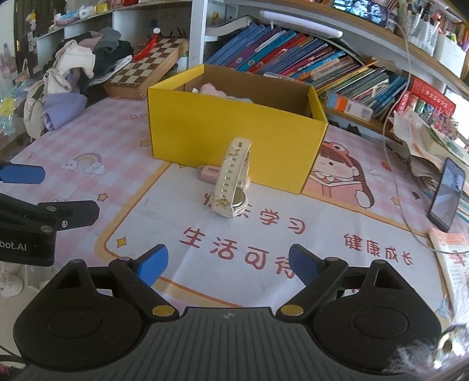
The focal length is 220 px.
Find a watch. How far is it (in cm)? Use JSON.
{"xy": [233, 181], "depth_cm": 21.9}
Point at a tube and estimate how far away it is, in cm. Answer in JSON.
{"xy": [209, 172], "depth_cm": 30.0}
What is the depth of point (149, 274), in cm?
10.2
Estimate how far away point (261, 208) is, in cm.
28.2
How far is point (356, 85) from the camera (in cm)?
50.8
